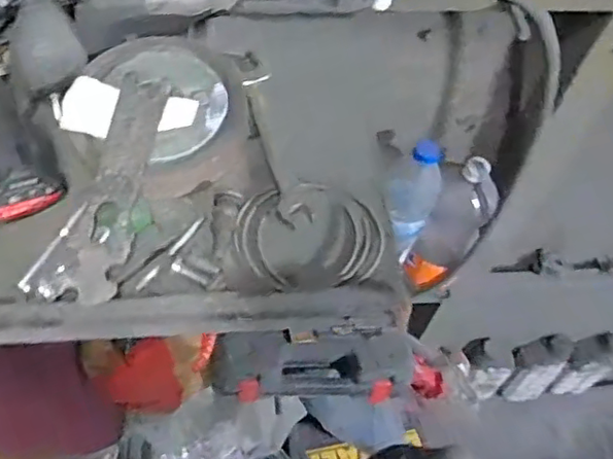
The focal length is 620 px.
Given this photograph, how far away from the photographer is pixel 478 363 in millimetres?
1295

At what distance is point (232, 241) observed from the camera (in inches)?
13.77

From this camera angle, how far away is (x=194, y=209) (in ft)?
1.189

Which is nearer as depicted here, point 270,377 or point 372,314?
point 372,314

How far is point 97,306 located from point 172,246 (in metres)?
0.057

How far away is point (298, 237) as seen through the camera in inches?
14.13

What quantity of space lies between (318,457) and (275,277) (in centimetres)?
107.1

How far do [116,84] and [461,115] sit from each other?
1.657ft

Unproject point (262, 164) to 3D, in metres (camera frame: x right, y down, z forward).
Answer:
(-0.029, -0.041, 0.385)

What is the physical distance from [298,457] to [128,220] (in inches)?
39.16

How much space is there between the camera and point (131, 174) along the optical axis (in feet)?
1.114

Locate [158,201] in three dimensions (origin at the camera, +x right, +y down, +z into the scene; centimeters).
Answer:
(-8.9, -1.7, 36.0)

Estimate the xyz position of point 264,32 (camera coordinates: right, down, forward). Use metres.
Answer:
(-0.031, -0.138, 0.431)

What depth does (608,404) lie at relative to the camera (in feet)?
4.778

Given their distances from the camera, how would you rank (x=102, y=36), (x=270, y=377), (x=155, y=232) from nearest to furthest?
1. (x=155, y=232)
2. (x=102, y=36)
3. (x=270, y=377)

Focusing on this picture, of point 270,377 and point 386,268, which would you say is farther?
point 270,377

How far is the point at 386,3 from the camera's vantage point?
1.565 ft

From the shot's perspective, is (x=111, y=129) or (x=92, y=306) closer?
(x=92, y=306)

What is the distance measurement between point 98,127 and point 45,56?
0.057 meters

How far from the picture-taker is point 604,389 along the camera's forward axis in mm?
1463

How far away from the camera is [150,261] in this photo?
342mm

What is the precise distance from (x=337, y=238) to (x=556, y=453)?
1227mm

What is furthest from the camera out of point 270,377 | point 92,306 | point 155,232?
point 270,377
